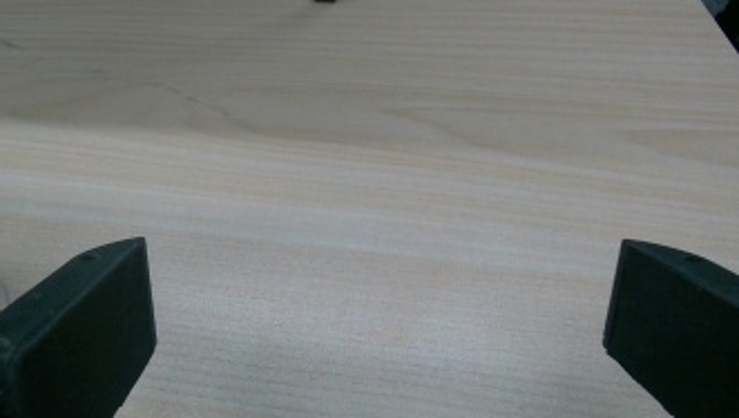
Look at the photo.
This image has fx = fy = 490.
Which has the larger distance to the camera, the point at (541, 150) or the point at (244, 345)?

Of the pair the point at (541, 150) and the point at (244, 345), the one farther out is the point at (541, 150).

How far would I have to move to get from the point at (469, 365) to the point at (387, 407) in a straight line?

The vector from the point at (469, 365) to the point at (387, 407) has a length of 2.9 cm.

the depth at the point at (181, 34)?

The image puts the point at (181, 34) at a depth of 28.4 cm.

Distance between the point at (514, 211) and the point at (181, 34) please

Straight-line distance, the point at (514, 211) to the point at (181, 34): 21.8 cm.

